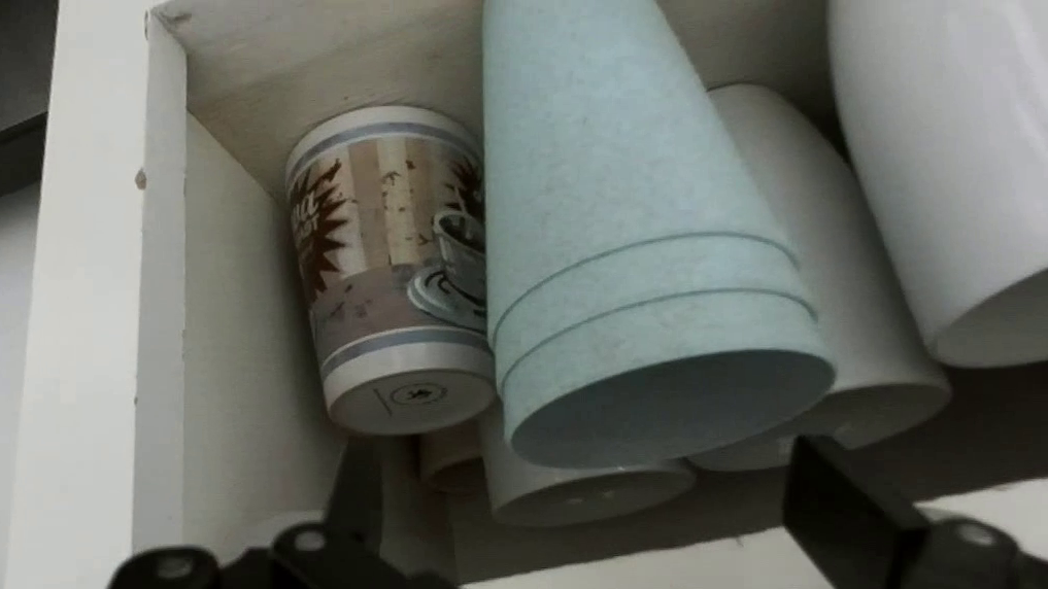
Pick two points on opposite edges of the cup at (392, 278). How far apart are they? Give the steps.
Actual size: about 13.6 cm
Endpoints: (378, 107), (405, 433)
Size in the image = sqrt((405 - 378)^2 + (433 - 107)^2) = 327 px
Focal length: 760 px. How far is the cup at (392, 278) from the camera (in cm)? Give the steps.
Distance from the camera = focal length * actual size / size in the image = 760 * 13.6 / 327 = 31.6 cm
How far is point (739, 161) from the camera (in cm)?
20.8
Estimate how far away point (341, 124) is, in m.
0.31
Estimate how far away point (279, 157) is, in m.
0.33
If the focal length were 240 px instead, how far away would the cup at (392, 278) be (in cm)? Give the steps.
Distance from the camera = focal length * actual size / size in the image = 240 * 13.6 / 327 = 10.0 cm
